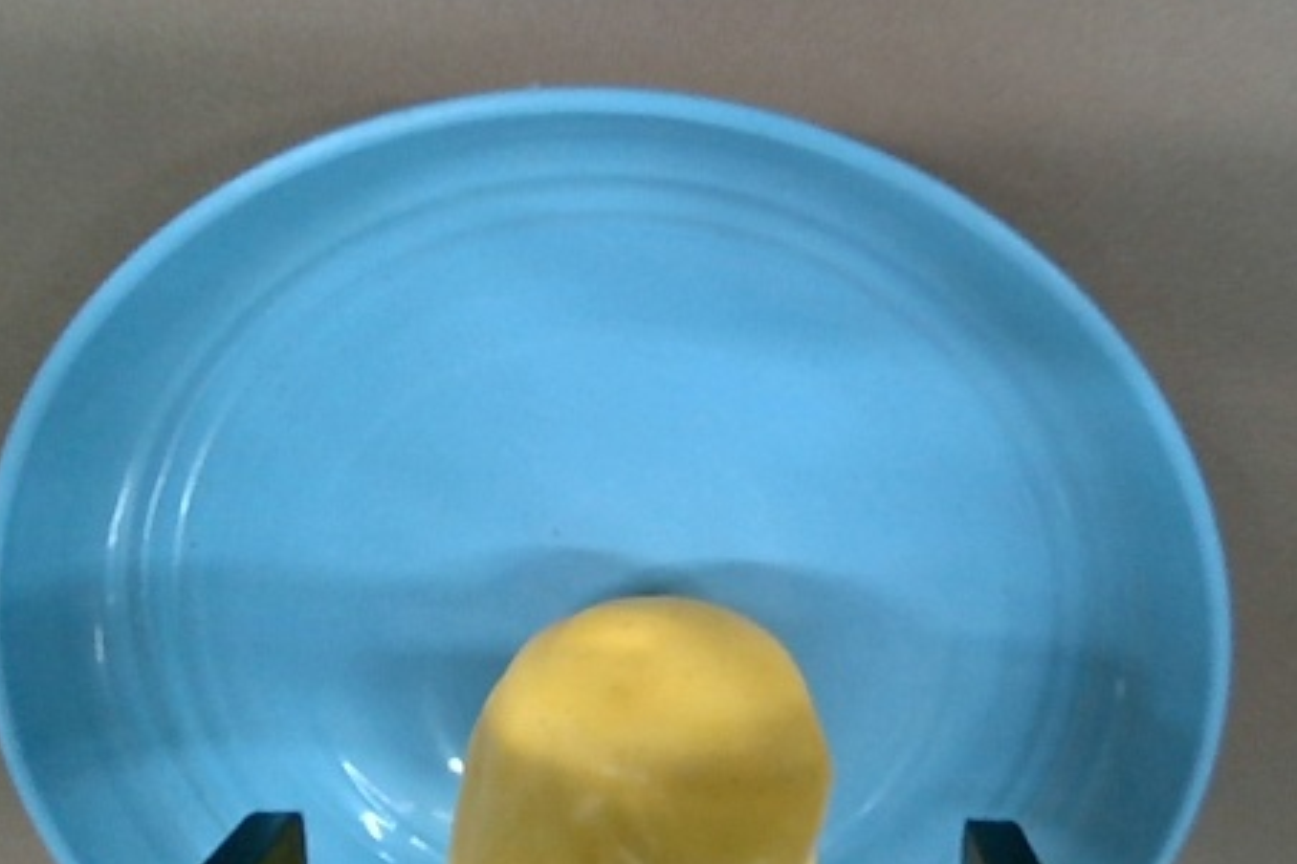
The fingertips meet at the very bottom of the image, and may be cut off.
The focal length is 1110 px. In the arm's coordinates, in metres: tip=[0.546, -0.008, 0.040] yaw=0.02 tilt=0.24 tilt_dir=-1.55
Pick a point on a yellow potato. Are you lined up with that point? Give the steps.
Yellow potato: at (649, 764)
Going straight down, the gripper lands at: (645, 842)
Offset right in the image ≈ 0.000 m
Offset up in the image ≈ 0.014 m
Image right, in the arm's axes = (cos(yaw), sin(yaw)) = (cos(0.02), sin(0.02)) = (1.000, 0.020)
Image up, in the arm's axes = (-sin(yaw), cos(yaw)) = (-0.020, 1.000)
Move = offset right · image right + offset up · image up = 0.000 · (1.000, 0.020) + 0.014 · (-0.020, 1.000) = (0.000, 0.014) m
Target = tip + move = (0.546, -0.008) + (0.000, 0.014) = (0.546, 0.006) m
Distance to move = √(0.000² + 0.014²) = 0.014 m
Lined up (within 0.02 m)? 0.014 < 0.02, so yes
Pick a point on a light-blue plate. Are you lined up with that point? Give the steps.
Light-blue plate: at (492, 363)
Going straight down, the gripper lands at: (645, 842)
Offset right in the image ≈ -0.025 m
Offset up in the image ≈ 0.064 m
Image right, in the arm's axes = (cos(yaw), sin(yaw)) = (cos(0.02), sin(0.02)) = (1.000, 0.020)
Image up, in the arm's axes = (-sin(yaw), cos(yaw)) = (-0.020, 1.000)
Move = offset right · image right + offset up · image up = -0.025 · (1.000, 0.020) + 0.064 · (-0.020, 1.000) = (-0.026, 0.064) m
Target = tip + move = (0.546, -0.008) + (-0.026, 0.064) = (0.520, 0.056) m
Distance to move = √((-0.026)² + 0.064²) = 0.069 m
Lined up (within 0.02 m)? 0.069 ≥ 0.02, so no
